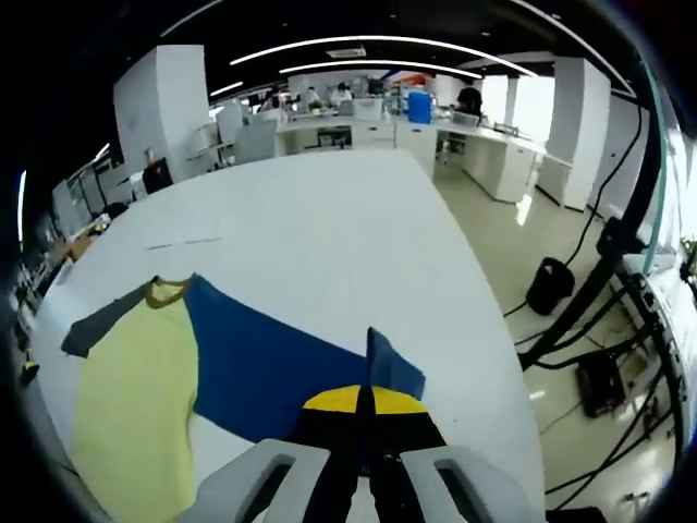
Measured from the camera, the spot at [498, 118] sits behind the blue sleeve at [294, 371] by three hundred twenty-four centimetres.
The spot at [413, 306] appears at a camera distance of twenty-seven centimetres.
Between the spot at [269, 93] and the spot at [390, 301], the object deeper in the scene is the spot at [269, 93].
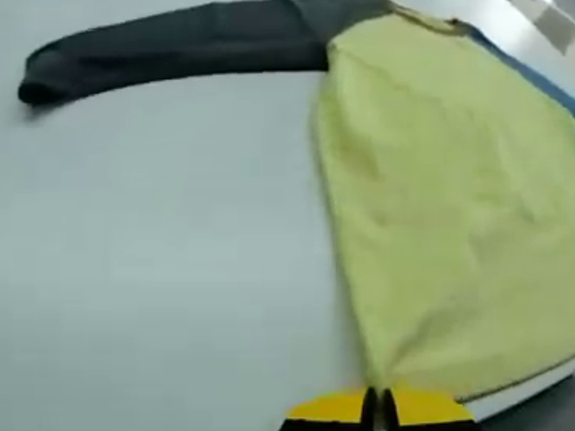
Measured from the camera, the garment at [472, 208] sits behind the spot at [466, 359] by five centimetres.
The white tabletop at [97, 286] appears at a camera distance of thirteen centimetres.
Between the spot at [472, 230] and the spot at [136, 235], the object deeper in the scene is the spot at [472, 230].
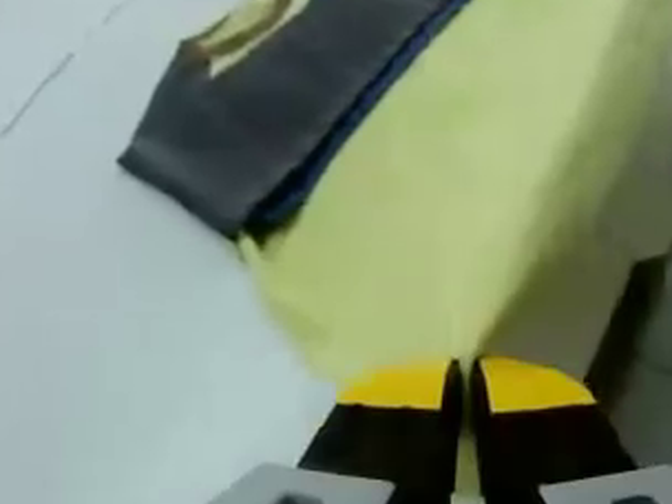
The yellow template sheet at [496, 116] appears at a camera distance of twenty-five centimetres.
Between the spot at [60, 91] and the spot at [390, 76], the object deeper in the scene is the spot at [60, 91].
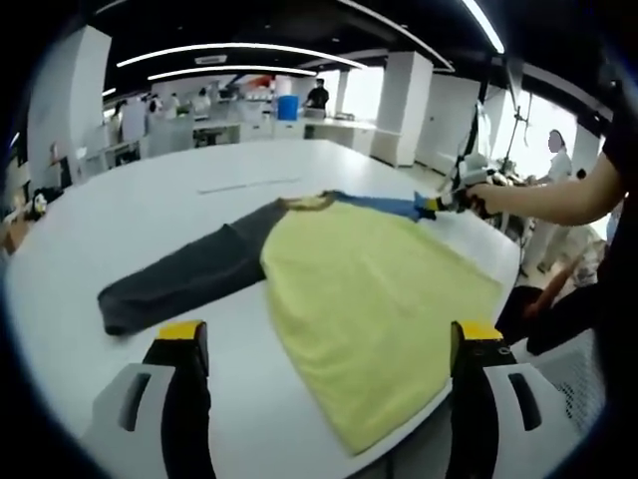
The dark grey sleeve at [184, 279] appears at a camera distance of twenty-three centimetres.
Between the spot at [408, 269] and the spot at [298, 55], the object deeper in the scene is the spot at [298, 55].
